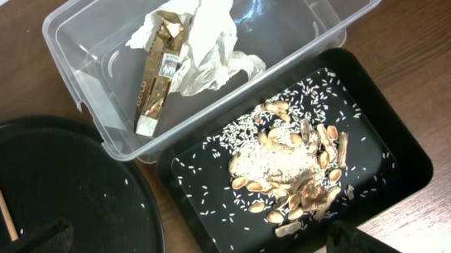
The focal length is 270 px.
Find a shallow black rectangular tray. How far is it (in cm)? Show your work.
Position in the image: (389, 172)
Endpoints: (189, 227), (390, 108)
Size in the image = √((390 - 189)² + (227 - 108)²) = 234 px
Actual size ≈ 27.3 cm
Depth = focal length × actual size / size in the image = 270 × 27.3 / 234 = 31.5 cm
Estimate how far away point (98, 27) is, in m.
0.346
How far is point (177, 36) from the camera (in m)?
0.348
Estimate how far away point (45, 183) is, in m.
0.376
